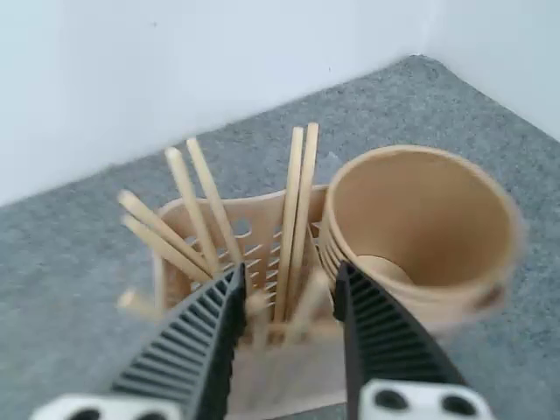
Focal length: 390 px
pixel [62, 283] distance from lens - 320 mm
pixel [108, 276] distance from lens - 327 mm
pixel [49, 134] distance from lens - 338 mm
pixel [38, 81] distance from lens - 305 mm
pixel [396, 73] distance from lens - 565 mm
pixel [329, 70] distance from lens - 502 mm
